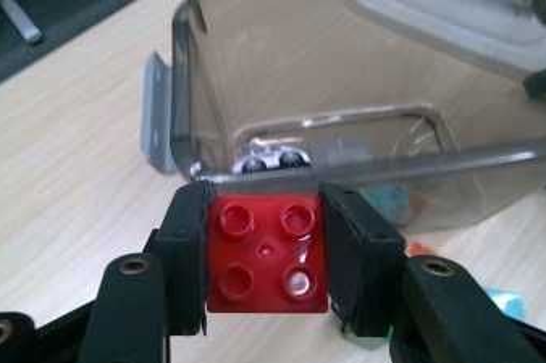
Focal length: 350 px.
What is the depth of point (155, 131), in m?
0.203
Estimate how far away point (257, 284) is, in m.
0.096
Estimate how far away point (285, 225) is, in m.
0.097
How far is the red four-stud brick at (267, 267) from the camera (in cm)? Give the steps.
Actual size ≈ 3.3 cm
Endpoints: (267, 196), (267, 312)
Size in the image = 312 - 196 = 116 px
Depth = focal length × actual size / size in the image = 350 × 3.3 / 116 = 10.0 cm
